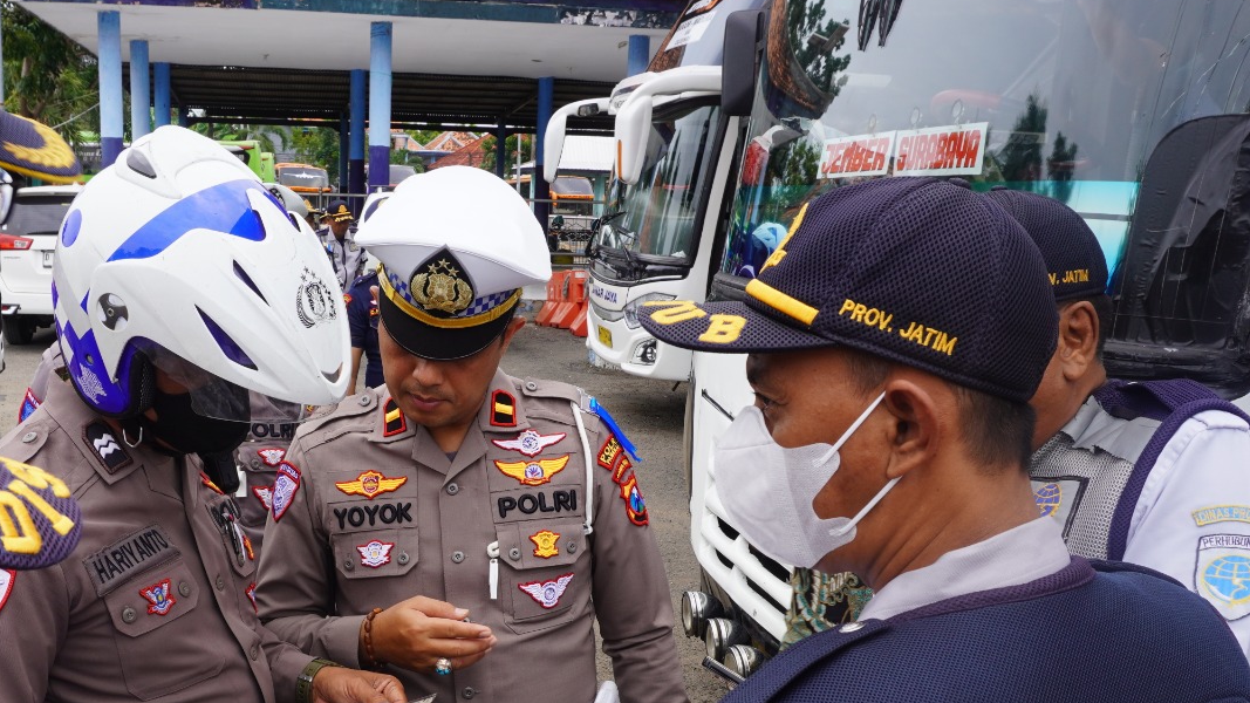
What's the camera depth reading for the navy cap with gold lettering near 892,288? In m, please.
Roughly 0.99 metres from the viewpoint.
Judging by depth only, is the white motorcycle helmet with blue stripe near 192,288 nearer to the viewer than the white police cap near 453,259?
Yes.
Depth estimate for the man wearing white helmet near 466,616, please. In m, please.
Somewhere near 1.64 metres.
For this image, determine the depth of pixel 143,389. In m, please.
It's roughly 1.39 metres from the lens.
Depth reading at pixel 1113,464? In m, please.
I'd say 1.49 metres.
